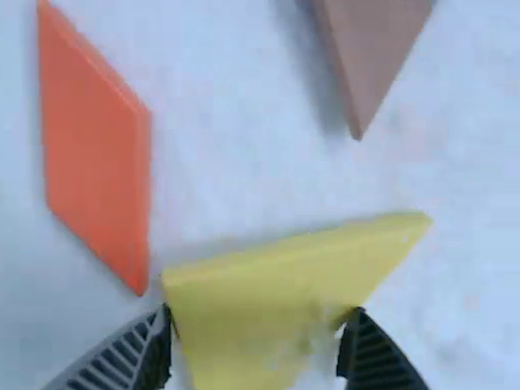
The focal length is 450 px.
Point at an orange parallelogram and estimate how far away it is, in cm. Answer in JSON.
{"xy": [98, 192], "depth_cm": 11.7}
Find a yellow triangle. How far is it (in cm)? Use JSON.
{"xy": [278, 292], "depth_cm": 11.7}
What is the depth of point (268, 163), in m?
0.120
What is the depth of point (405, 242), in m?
0.114
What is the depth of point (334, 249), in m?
0.113
